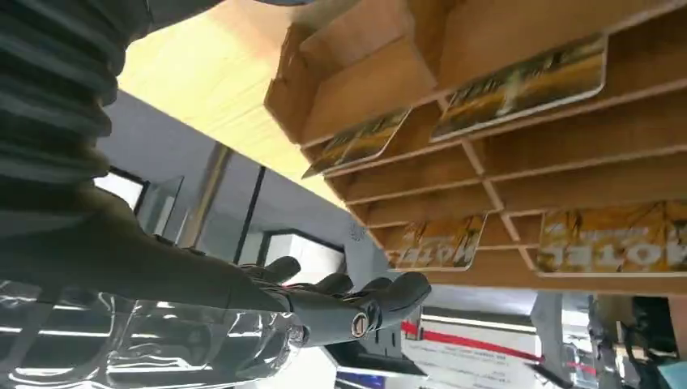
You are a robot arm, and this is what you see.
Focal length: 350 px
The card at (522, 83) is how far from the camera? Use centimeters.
It's roughly 12.2 cm from the lens.
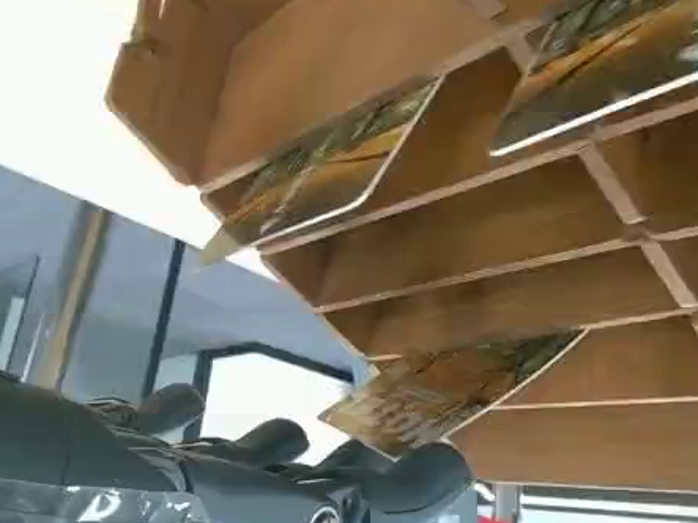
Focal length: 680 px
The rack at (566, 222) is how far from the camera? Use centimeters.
It's roughly 15.9 cm from the lens.
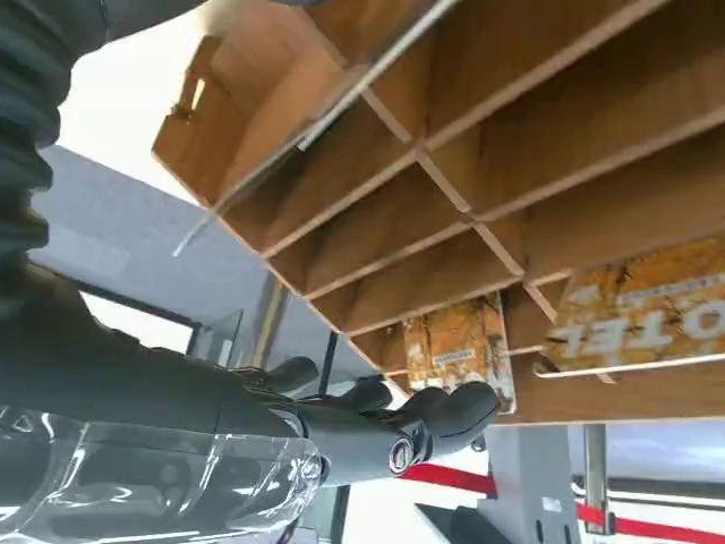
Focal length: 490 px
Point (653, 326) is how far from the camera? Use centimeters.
It's roughly 10.5 cm from the lens.
